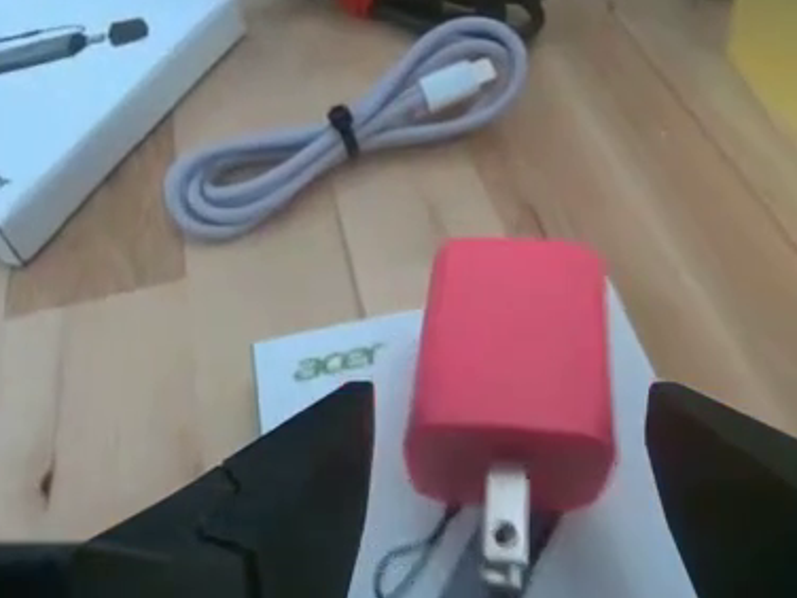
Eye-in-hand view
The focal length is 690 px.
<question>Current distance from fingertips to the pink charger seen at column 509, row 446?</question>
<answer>The pink charger seen at column 509, row 446 is located 0.7 centimeters from the end effector's fingertips.</answer>
